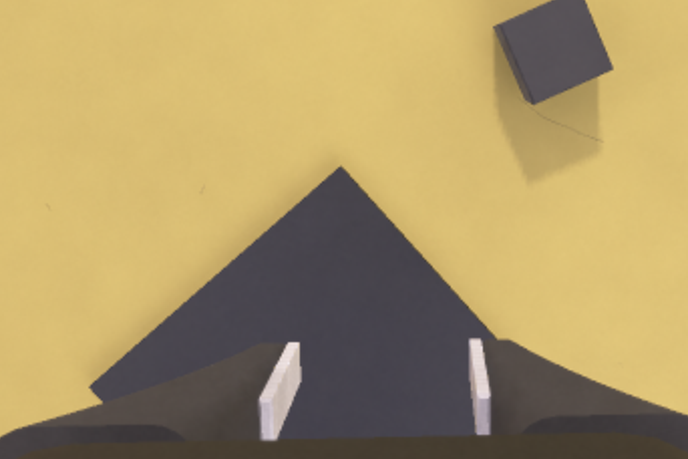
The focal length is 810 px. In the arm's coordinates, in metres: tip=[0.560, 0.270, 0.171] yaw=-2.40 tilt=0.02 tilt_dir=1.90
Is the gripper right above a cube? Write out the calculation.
Cube: at (554, 47)
Where the gripper would land: (402, 258)
Offset right in the picture ≈ 0.040 m
Offset up in the picture ≈ 0.060 m
Picture right, in the arm's axes = (cos(yaw), sin(yaw)) = (cos(-2.40), sin(-2.40)) = (-0.737, -0.675)
Picture up, in the arm's axes = (-sin(yaw), cos(yaw)) = (0.675, -0.737)
Move = offset right × picture right + offset up × picture up = 0.040 × (-0.737, -0.675) + 0.060 × (0.675, -0.737) = (0.011, -0.071) m
New position = tip + move = (0.560, 0.270) + (0.011, -0.071) = (0.571, 0.199) m
Distance to move = √(0.011² + (-0.071)²) = 0.072 m
Lined up (within 0.02 m)? 0.072 ≥ 0.02, so no
